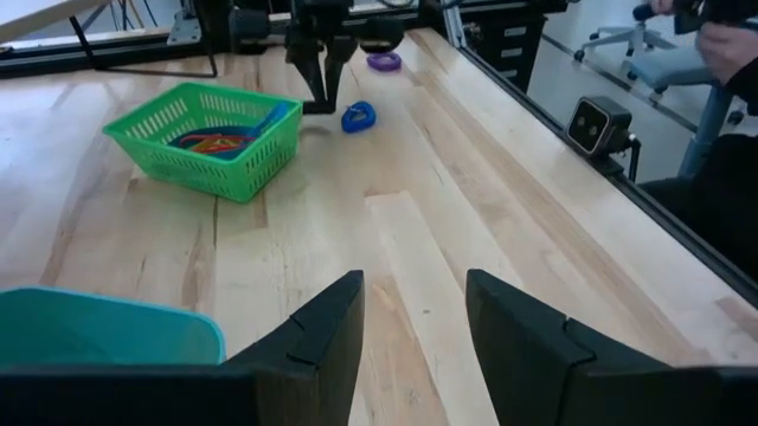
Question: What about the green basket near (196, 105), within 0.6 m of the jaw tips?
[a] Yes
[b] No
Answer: [a]

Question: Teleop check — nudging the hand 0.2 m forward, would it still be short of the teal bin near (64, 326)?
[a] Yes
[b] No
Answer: [b]

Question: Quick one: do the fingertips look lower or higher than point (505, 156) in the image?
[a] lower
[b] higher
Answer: [a]

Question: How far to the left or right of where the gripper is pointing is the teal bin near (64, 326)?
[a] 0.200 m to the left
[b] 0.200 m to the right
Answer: [a]

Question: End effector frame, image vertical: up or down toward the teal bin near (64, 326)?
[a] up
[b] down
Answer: [b]

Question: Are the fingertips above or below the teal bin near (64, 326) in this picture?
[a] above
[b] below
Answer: [a]

